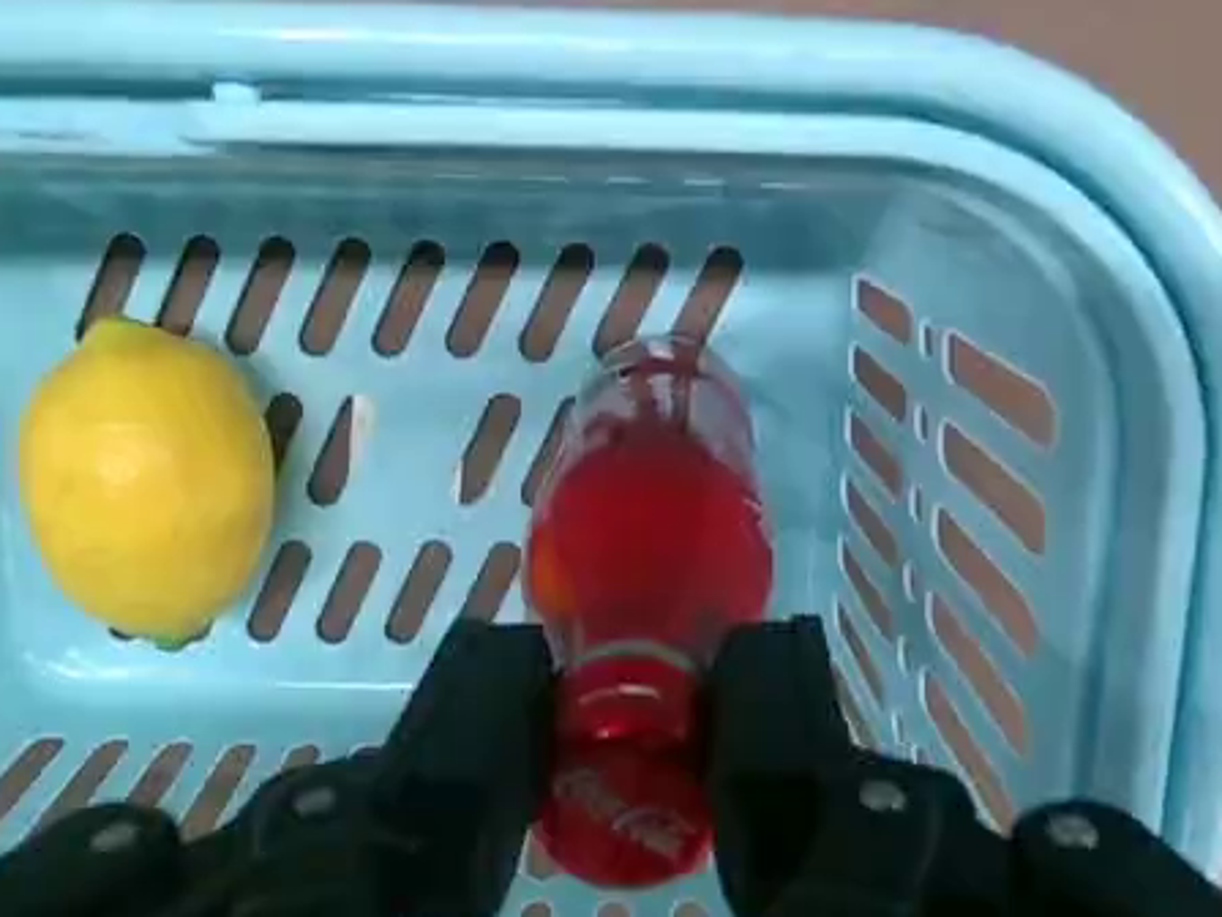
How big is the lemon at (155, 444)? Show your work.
Actual size ≈ 7.6 cm
Edges: (100, 620), (189, 340)
Apparent size = √((189 - 100)² + (620 - 340)²) = 294 px
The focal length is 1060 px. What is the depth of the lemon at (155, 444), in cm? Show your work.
Distance from the camera = focal length · actual size / apparent size = 1060 · 7.6 / 294 = 27.4 cm
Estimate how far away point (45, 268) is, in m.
0.31
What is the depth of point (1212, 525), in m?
0.14
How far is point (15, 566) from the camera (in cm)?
31.9
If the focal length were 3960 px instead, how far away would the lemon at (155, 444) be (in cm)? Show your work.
Distance from the camera = focal length · actual size / apparent size = 3960 · 7.6 / 294 = 102.4 cm
